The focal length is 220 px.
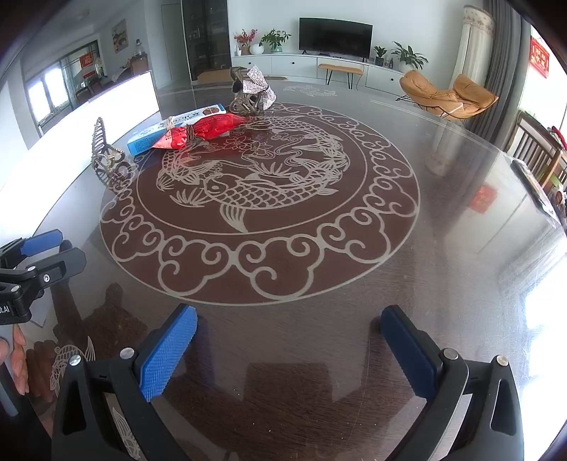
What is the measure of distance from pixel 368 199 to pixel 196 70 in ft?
12.353

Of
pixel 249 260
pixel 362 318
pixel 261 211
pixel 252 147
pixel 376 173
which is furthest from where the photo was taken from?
pixel 252 147

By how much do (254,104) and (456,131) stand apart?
1.376 feet

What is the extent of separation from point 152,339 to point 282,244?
97 millimetres

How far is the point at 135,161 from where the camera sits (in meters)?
0.220

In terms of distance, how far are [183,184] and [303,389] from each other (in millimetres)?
189

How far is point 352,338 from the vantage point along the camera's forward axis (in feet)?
0.349

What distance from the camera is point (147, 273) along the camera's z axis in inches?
5.05

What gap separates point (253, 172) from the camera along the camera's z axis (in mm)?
189

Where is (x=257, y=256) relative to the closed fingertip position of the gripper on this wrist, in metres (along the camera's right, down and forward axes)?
(-0.020, -0.028, 0.008)

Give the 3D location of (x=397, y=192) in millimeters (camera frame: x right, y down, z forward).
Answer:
(100, -46, 176)

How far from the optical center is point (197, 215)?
15.9cm

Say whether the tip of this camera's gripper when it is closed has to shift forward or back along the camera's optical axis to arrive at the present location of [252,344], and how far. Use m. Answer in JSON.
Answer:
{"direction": "back", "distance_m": 0.024}

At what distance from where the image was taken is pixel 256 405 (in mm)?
86

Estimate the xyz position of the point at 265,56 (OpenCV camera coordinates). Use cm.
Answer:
(-27.6, -239.3, 203.1)

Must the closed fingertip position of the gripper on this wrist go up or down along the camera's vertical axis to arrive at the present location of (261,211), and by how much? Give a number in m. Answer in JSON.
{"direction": "up", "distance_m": 0.060}

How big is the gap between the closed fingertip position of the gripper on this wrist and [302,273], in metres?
0.020

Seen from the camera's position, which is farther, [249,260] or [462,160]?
[462,160]

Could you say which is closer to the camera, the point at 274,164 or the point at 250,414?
the point at 250,414

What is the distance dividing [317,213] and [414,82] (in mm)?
2105

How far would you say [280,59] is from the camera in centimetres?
201.6

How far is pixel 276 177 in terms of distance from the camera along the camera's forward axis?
0.604 ft

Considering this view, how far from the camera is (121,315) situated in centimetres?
10.9

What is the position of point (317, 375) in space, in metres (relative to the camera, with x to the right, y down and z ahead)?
(0.015, 0.067, 0.096)

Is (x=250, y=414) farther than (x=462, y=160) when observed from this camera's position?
No

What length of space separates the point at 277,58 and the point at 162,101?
254.5 centimetres

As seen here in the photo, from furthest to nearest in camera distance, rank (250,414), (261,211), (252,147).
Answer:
(252,147) → (261,211) → (250,414)
